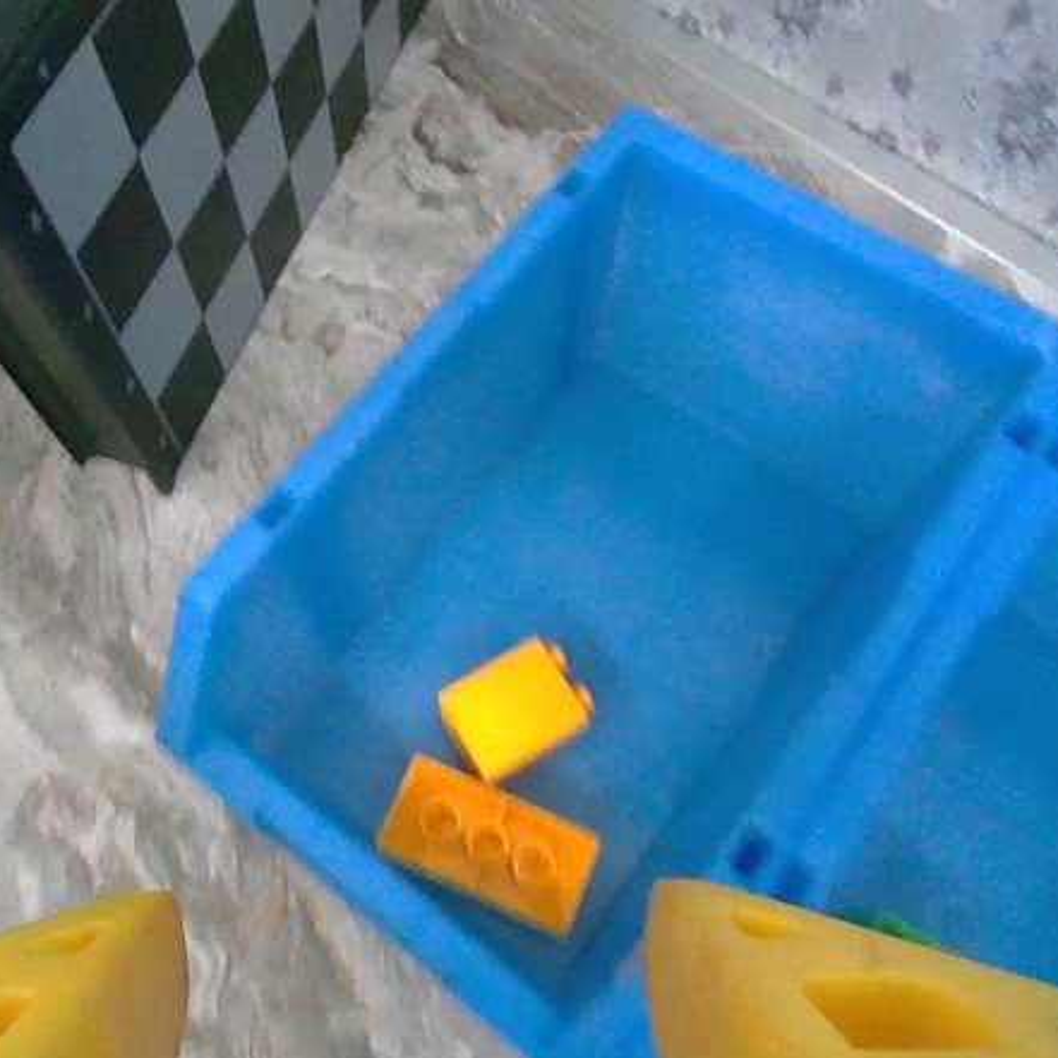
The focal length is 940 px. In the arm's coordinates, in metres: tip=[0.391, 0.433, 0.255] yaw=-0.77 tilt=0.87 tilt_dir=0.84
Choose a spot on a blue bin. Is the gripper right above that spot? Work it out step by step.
Blue bin: pixel (224, 636)
Where the gripper would land: (447, 977)
Offset right in the image ≈ -0.056 m
Offset up in the image ≈ 0.084 m
Image right, in the arm's axes = (cos(yaw), sin(yaw)) = (cos(-0.77), sin(-0.77)) = (0.718, -0.696)
Image up, in the arm's axes = (-sin(yaw), cos(yaw)) = (0.696, 0.718)
Move = offset right × image right + offset up × image up = -0.056 × (0.718, -0.696) + 0.084 × (0.696, 0.718) = (0.018, 0.099) m
New position = tip + move = (0.391, 0.433) + (0.018, 0.099) = (0.409, 0.532) m
Distance to move = √(0.018² + 0.099²) = 0.101 m
Lined up (within 0.02 m)? 0.101 ≥ 0.02, so no
